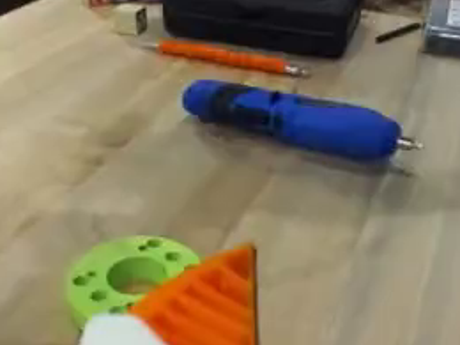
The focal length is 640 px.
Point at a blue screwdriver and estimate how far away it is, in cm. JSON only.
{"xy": [342, 130], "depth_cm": 55.3}
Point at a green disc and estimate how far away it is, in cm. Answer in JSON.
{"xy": [130, 264], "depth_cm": 41.6}
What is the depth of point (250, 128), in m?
0.593
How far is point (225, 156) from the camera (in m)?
0.570
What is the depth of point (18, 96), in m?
0.645
